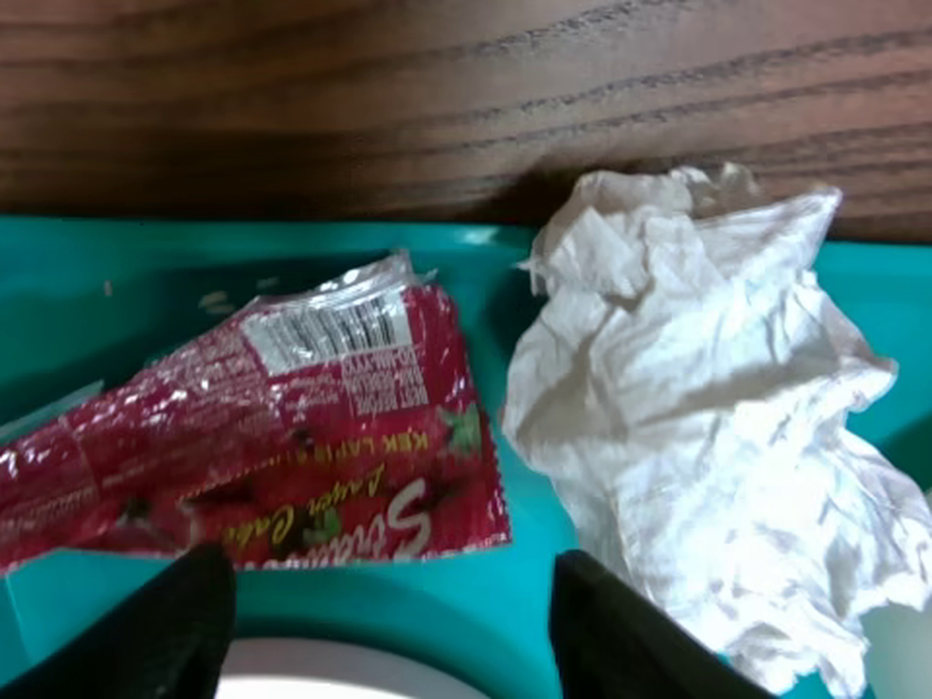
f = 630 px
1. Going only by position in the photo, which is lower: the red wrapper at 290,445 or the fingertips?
the fingertips
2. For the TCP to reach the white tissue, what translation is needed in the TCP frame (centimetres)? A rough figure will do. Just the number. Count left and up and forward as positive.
-5, +3, +2
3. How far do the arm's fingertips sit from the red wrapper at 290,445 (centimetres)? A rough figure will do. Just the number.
5
